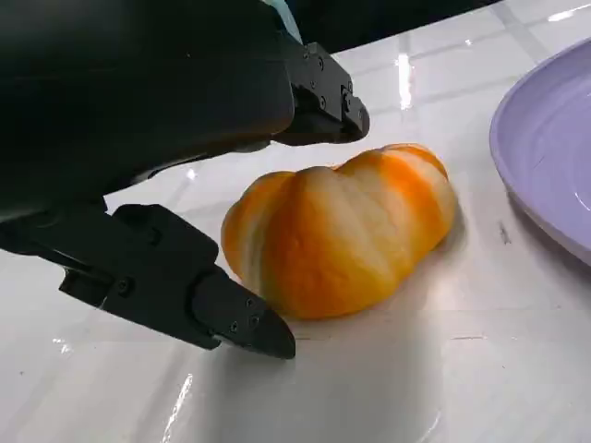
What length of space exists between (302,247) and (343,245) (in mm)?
14

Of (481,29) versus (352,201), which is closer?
(352,201)

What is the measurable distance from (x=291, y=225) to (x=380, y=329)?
5.2 centimetres

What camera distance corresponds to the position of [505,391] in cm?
10.6

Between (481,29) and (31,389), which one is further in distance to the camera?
(481,29)

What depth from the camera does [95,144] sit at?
55mm

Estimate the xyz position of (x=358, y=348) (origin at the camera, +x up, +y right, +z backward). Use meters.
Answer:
(-0.046, 0.021, -0.134)

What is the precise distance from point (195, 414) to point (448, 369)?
94 mm

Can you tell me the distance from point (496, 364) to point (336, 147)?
175 mm

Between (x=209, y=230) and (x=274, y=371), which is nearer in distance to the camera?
(x=274, y=371)

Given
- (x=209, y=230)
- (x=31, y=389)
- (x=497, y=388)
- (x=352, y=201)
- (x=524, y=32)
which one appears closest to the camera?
(x=497, y=388)

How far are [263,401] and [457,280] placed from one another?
0.086 m

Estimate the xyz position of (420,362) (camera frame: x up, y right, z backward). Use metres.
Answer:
(-0.047, 0.040, -0.122)

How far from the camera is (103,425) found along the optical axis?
14.8 centimetres

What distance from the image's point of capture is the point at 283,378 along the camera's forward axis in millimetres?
135

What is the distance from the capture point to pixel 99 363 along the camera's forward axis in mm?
176

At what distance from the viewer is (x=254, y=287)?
0.485ft

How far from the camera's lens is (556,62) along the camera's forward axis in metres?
0.174

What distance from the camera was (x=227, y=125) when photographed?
7.2cm

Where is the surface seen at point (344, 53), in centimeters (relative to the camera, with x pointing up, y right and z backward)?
(18.9, 4.9, -40.2)

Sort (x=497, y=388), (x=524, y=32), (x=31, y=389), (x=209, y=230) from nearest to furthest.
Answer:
(x=497, y=388) < (x=31, y=389) < (x=209, y=230) < (x=524, y=32)

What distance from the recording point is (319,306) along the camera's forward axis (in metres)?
0.133

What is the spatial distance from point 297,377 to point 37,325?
0.597 ft
